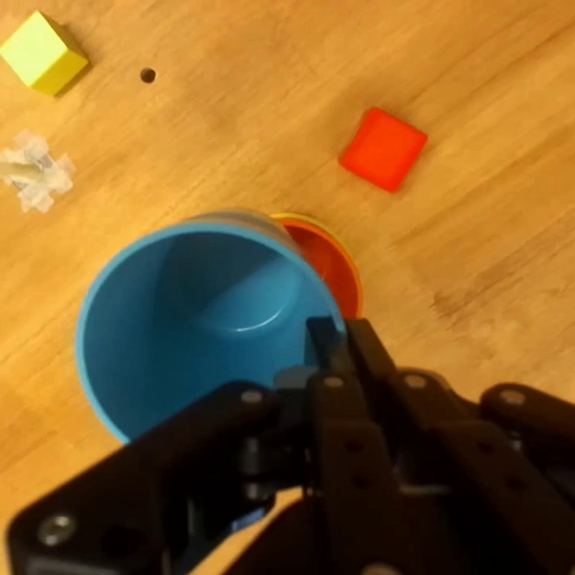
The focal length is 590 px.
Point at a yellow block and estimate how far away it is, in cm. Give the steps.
Location: (42, 53)
Edges: (20, 80), (67, 33)
Size in pixels = sqrt((67 - 20)**2 + (80 - 33)**2) = 66 px
Physical size ~ 3.9 cm
Distance = focal length * physical size / size in pixels = 590 * 3.9 / 66 = 34.9 cm
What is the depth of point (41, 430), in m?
0.443
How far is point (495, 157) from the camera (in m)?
0.352
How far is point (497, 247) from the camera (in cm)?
36.6
